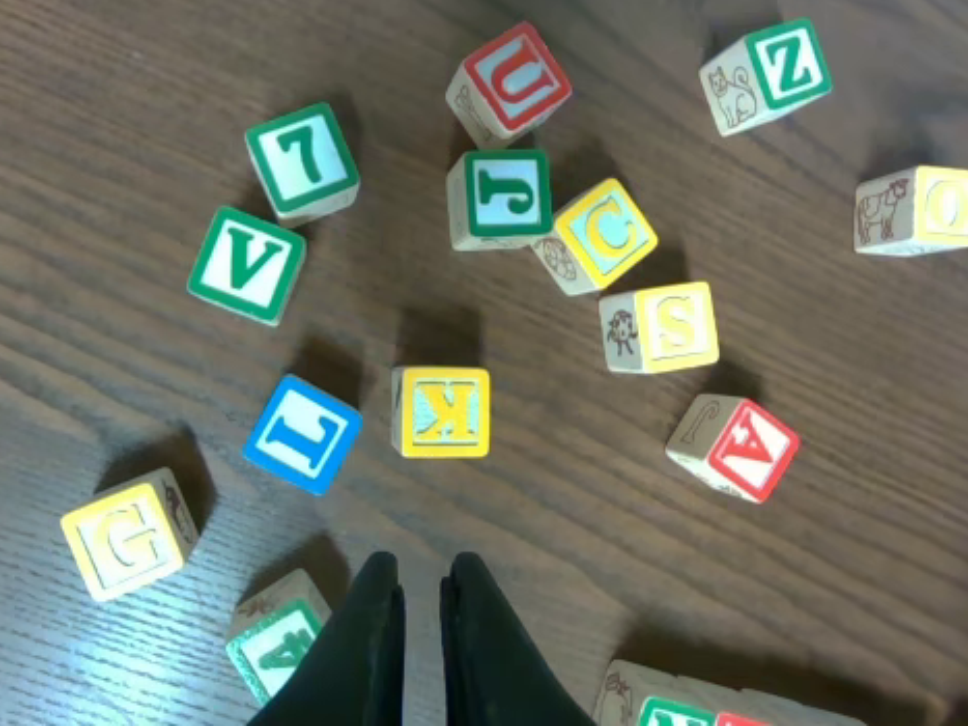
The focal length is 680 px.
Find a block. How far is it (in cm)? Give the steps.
Pixel: (510, 90)
Edges: (459, 120), (552, 58)
Size in pixels = √((552 − 459)² + (120 − 58)²) = 112 px
Physical size ≈ 3.9 cm
Depth = focal length × physical size / size in pixels = 680 × 3.9 / 112 = 23.7 cm
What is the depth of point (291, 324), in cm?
24.9
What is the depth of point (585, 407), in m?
0.267
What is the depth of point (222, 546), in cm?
24.5
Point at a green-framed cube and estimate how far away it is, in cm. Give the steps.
Pixel: (253, 252)
Edges: (201, 247), (293, 284)
Size in pixels = √((293 − 201)² + (284 − 247)²) = 99 px
Physical size ≈ 3.1 cm
Depth = focal length × physical size / size in pixels = 680 × 3.1 / 99 = 21.3 cm
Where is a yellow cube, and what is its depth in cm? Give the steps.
Pixel: (442, 395)
Edges: (394, 412), (488, 412)
Size in pixels = 488 − 394 = 94 px
Physical size ≈ 3.2 cm
Depth = focal length × physical size / size in pixels = 680 × 3.2 / 94 = 23.1 cm
